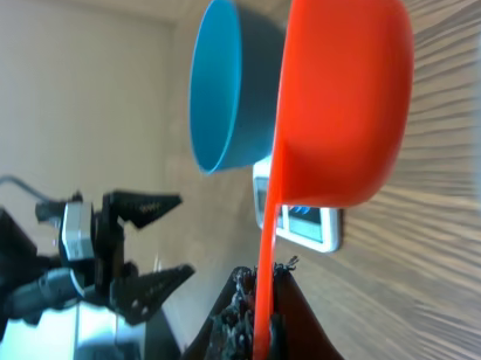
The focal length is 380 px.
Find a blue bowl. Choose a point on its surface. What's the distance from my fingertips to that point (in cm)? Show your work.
Where the fingertips would meet: pixel (270, 288), depth ≈ 9.5 cm
Blue bowl: pixel (231, 151), depth ≈ 31.3 cm
Forward = object depth − fingertip depth = 31.3 − 9.5 = 21.8 cm
Right of the fingertips ≈ -3.2 cm
Down from the fingertips ≈ -3.3 cm
Distance = √(forward² + right² + down²) = √(21.8² + (-3.2)² + (-3.3)²) = 22.3 cm
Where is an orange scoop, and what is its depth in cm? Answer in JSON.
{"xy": [345, 84], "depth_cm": 9.1}
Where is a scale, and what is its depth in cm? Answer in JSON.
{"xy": [306, 225], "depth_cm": 35.6}
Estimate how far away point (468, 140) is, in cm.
22.7
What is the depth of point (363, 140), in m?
0.09
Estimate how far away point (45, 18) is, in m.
0.91
